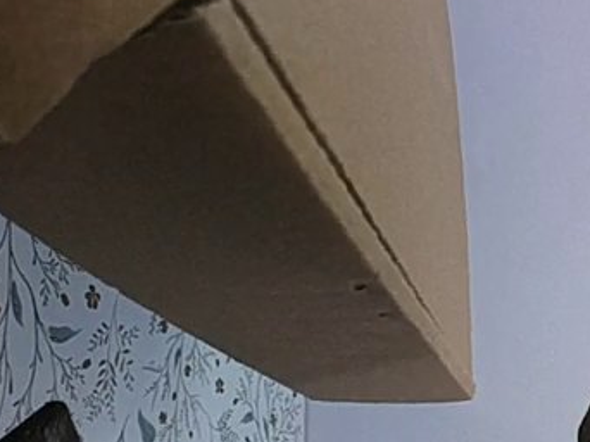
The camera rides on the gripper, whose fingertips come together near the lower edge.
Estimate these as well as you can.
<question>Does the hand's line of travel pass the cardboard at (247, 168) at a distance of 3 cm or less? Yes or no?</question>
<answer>no</answer>
